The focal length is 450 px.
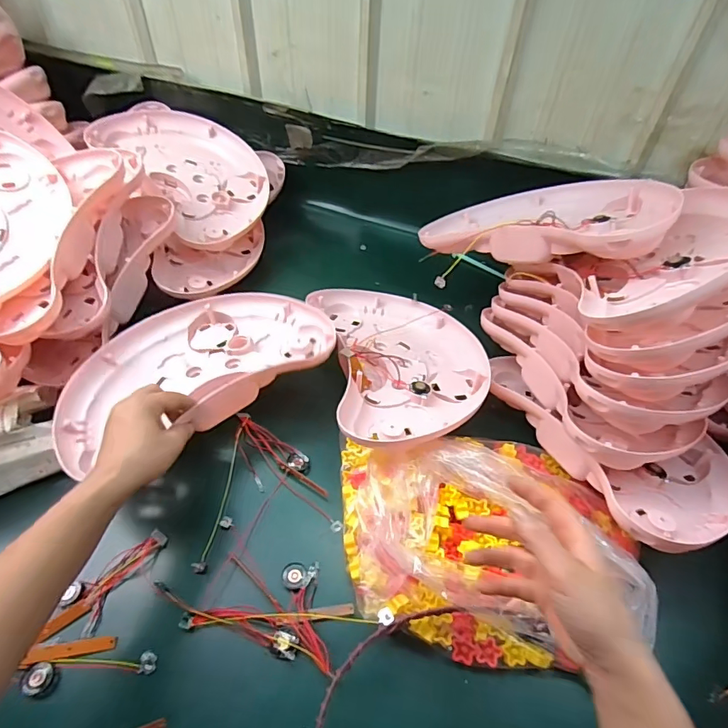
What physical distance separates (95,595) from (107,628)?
3.6 centimetres

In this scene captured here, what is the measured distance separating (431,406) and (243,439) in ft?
0.809

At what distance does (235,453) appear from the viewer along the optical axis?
55.8 cm

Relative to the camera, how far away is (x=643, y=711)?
9.90 inches

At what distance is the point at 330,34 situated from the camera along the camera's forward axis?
2.658ft

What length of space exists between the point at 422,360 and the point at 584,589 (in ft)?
1.341

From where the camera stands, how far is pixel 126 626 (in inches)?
17.09

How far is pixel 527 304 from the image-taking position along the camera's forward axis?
669 mm

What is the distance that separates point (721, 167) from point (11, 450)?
996 mm

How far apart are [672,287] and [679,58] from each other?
0.380 meters

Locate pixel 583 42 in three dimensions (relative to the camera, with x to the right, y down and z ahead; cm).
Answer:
(31.1, -44.1, 68.5)

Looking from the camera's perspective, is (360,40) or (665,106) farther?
(360,40)

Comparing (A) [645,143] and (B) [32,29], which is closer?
(A) [645,143]

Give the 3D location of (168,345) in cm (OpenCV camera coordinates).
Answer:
(-27.1, -1.8, 64.2)

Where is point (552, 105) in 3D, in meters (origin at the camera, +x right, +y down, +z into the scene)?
(0.294, -0.389, 0.742)

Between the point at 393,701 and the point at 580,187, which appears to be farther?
the point at 580,187

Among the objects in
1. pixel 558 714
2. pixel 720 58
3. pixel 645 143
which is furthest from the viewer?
pixel 645 143

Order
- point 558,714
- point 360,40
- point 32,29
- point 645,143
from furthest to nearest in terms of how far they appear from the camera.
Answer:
point 32,29 > point 360,40 > point 645,143 > point 558,714

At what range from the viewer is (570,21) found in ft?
2.215

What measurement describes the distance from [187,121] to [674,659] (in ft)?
3.739

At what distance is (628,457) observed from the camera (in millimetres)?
456

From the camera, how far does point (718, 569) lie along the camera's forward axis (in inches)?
18.54

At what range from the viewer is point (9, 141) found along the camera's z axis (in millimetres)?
710
